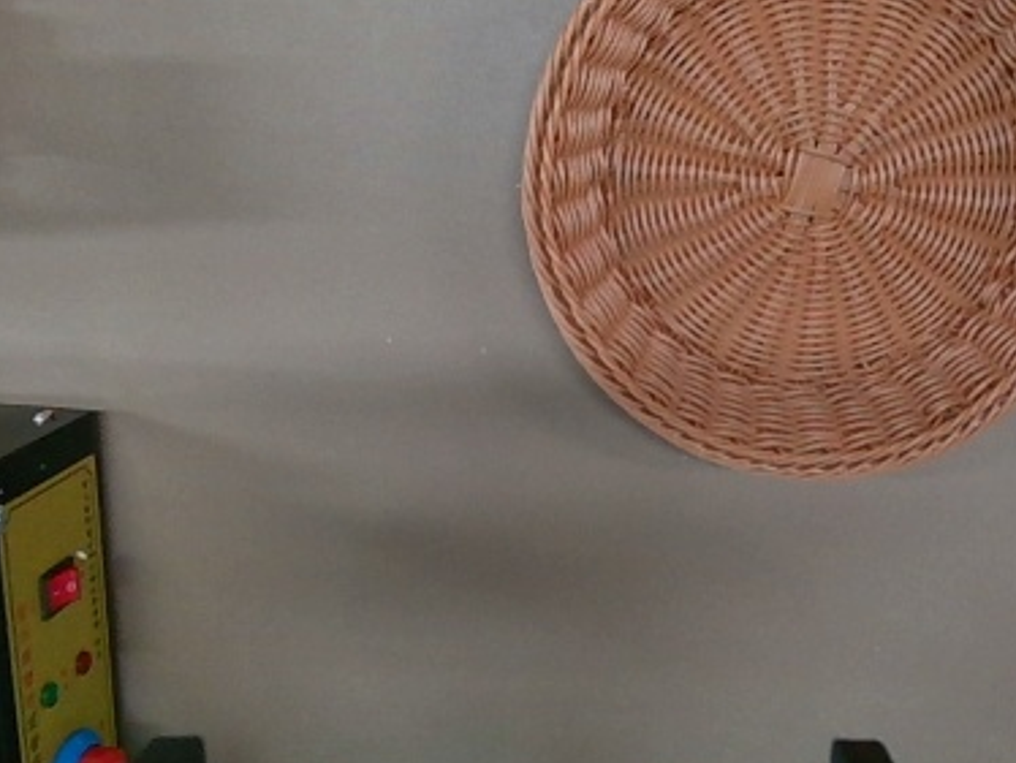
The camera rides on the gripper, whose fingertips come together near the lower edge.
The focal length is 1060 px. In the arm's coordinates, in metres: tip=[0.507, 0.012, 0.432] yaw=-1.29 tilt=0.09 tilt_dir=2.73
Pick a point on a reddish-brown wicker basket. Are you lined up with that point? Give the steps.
Reddish-brown wicker basket: at (835, 145)
Spot straight below the gripper: (618, 345)
Gap right in the image ≈ 0.111 m
Gap up in the image ≈ 0.100 m
Image right, in the arm's axes = (cos(yaw), sin(yaw)) = (cos(-1.29), sin(-1.29)) = (0.277, -0.961)
Image up, in the arm's axes = (-sin(yaw), cos(yaw)) = (0.961, 0.277)
Move = gap right × image right + gap up × image up = 0.111 × (0.277, -0.961) + 0.100 × (0.961, 0.277) = (0.127, -0.079) m
Target = tip + move = (0.507, 0.012) + (0.127, -0.079) = (0.634, -0.067) m
Length of the move = √(0.127² + (-0.079)²) = 0.150 m
Lined up (within 0.02 m)? 0.150 ≥ 0.02, so no
